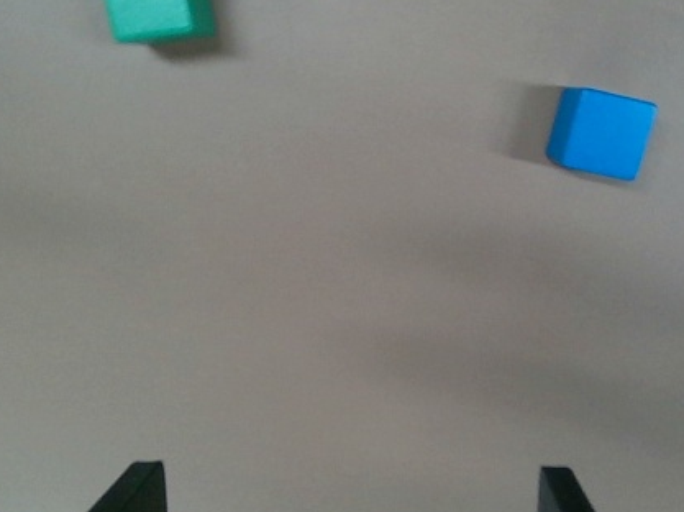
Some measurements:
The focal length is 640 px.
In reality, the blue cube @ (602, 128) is 59 mm wide.
